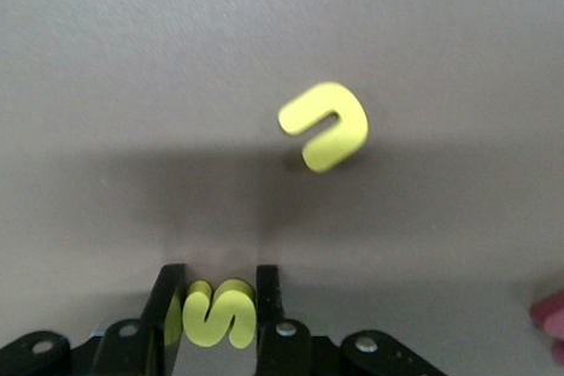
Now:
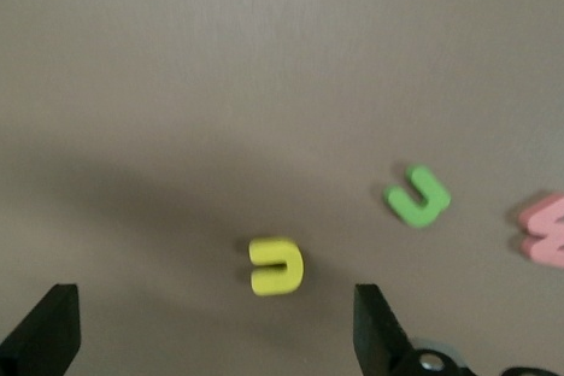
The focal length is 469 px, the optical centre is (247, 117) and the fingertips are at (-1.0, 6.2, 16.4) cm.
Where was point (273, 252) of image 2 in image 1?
[311, 108]
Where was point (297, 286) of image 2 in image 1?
[365, 131]
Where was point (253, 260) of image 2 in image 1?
[291, 131]
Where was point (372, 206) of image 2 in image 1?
out of view
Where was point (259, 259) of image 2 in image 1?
[299, 126]
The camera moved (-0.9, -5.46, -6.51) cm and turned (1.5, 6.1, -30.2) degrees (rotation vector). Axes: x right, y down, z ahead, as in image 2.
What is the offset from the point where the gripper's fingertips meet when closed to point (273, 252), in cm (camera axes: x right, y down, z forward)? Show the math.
Match in image 1: (311, 108)
Lens distortion: small
Corrected for the turn = (311, 108) rotated by (-1.5, -6.1, 30.2) degrees = (256, 140)
Disparity in y = 140 - 252 = -112 px
Pixels from centre = 140 - 117 = 23 px
Depth = (focal length × move down - pixels from centre × move ahead) / disparity = (469 × (-5.46) - 23 × (-6.51)) / (-112) = (-2560.74 - (-149.73)) / (-112) = -2411.01 / (-112) = 21.5 cm
Right of the camera = (x - centre x) × depth / focal length = (273 - 247) × 21.5 / 469 = 1.2 cm
Down from the camera = (y - centre y) × depth / focal length = (252 - 117) × 21.5 / 469 = 6.2 cm
Offset = (right, down, depth) - fingertips = (1.2, 6.2, 21.5) - (-1.0, 6.2, 16.4) = (2.2, 0.0, 5.1) cm
Between the fingers? no
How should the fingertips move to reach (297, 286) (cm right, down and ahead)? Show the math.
Match in image 1: (365, 131)
Lens distortion: small
Corrected for the turn = (365, 131) rotated by (-1.5, -6.1, 30.2) degrees = (290, 186)
Disparity in y = 186 - 286 = -100 px
Pixels from centre = 186 - 117 = 69 px
Depth = (focal length × move down - pixels from centre × move ahead) / disparity = (469 × (-5.46) - 69 × (-6.51)) / (-100) = (-2560.74 - (-449.19)) / (-100) = -2111.55 / (-100) = 21.1 cm
Right of the camera = (x - centre x) × depth / focal length = (297 - 247) × 21.1 / 469 = 2.2 cm
Down from the camera = (y - centre y) × depth / focal length = (286 - 117) × 21.1 / 469 = 7.6 cm
Offset = (right, down, depth) - fingertips = (2.2, 7.6, 21.1) - (-1.0, 6.2, 16.4) = (3.2, 1.4, 4.7) cm
Between the fingers? no
